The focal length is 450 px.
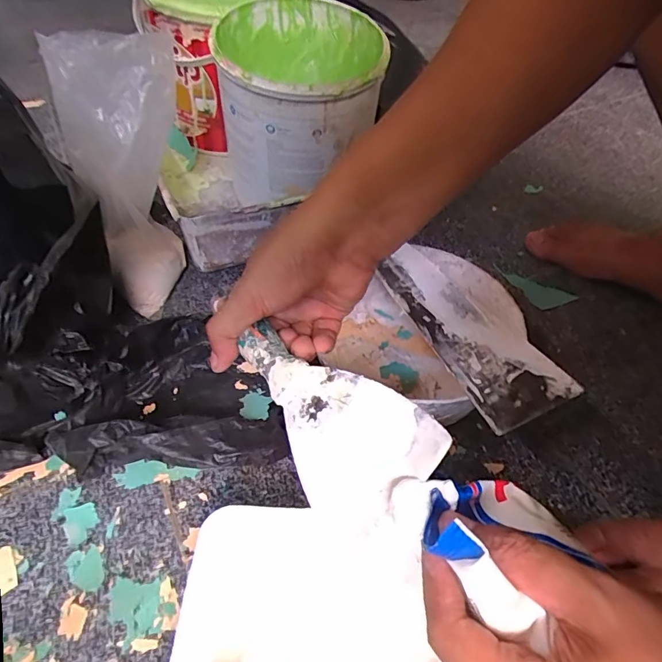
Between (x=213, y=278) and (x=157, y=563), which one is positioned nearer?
(x=157, y=563)

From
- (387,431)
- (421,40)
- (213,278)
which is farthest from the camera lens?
(421,40)

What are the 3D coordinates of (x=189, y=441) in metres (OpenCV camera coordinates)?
(-0.102, 0.079, 0.326)

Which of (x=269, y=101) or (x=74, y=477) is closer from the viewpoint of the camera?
(x=74, y=477)

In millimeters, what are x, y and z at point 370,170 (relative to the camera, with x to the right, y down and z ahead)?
(23, -94, 264)

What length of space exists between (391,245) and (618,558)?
0.890 ft

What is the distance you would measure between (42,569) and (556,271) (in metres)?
0.579

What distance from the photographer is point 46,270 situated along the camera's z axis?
27.8 centimetres

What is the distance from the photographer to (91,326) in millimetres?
347

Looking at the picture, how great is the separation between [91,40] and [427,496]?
406mm

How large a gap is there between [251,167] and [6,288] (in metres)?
0.300

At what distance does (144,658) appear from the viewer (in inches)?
11.21

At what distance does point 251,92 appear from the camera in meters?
0.419

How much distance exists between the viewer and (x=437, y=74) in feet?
0.874

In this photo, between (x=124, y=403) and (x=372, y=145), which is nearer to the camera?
(x=372, y=145)

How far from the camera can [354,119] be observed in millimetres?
463

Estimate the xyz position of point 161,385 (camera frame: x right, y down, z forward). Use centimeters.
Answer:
(-15.6, 5.0, 41.4)

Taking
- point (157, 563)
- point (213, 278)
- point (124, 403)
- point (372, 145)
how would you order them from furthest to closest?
1. point (213, 278)
2. point (124, 403)
3. point (157, 563)
4. point (372, 145)

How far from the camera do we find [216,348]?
0.978ft

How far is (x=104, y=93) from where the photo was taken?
1.231 feet

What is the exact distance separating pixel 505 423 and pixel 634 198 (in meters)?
0.533

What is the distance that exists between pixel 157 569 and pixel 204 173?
0.478 m

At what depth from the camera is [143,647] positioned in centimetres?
28.8
